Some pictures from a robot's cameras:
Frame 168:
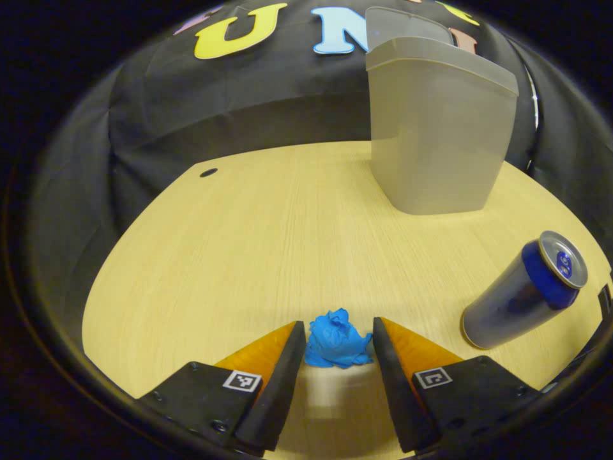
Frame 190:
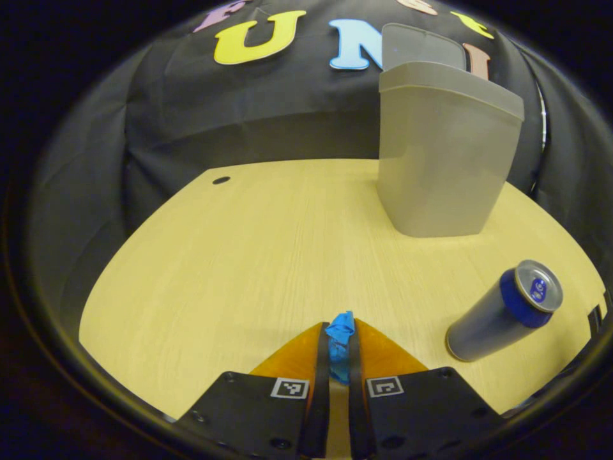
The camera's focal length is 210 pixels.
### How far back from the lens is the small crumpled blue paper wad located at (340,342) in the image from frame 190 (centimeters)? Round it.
about 11 cm

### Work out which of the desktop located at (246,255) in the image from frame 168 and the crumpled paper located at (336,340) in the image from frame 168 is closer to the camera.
the crumpled paper

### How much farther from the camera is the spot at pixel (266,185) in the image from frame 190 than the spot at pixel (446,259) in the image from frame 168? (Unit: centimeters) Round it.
33 cm

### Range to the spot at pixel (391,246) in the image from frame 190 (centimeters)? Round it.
about 28 cm

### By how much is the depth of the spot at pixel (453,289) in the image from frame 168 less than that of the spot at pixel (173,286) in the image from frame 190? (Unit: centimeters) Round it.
9 cm

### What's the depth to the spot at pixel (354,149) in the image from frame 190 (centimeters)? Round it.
about 67 cm

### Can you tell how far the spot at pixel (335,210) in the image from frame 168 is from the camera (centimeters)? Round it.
about 30 cm

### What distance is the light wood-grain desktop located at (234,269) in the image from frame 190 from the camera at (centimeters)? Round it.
about 27 cm

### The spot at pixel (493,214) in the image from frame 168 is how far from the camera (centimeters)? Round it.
about 24 cm

